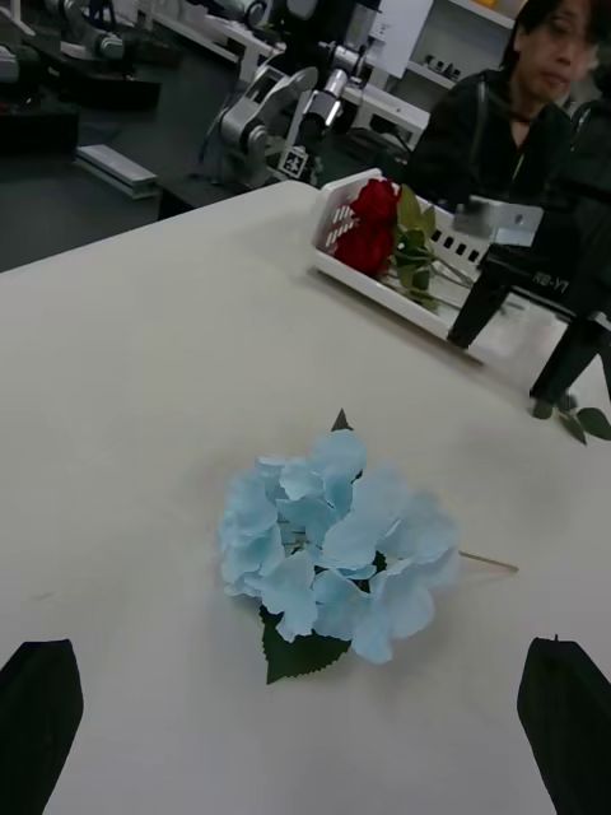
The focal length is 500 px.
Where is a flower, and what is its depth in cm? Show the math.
Position in the image: (374, 201)
Edge pixels: (358, 197), (397, 204)
Apparent span = √((397 - 358)² + (204 - 197)²) = 40 px
Actual span ≈ 6.2 cm
Distance from the camera = focal length · actual span / apparent span = 500 · 6.2 / 40 = 77.5 cm
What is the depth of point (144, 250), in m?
0.64
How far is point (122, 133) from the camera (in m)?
3.10
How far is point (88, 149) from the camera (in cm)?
257.6
